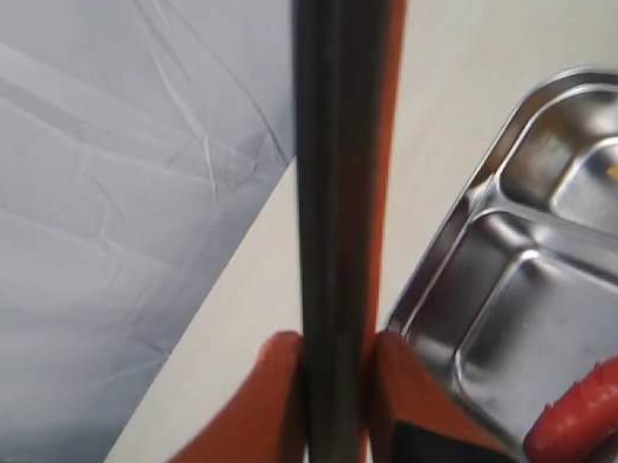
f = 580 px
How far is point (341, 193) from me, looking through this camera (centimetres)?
7.5 cm
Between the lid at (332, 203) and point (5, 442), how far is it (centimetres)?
74.4 cm
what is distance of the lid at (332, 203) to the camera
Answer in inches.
3.0 in
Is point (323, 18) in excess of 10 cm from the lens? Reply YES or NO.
NO
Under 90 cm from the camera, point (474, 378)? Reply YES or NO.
YES
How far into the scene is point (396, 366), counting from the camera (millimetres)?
98 mm
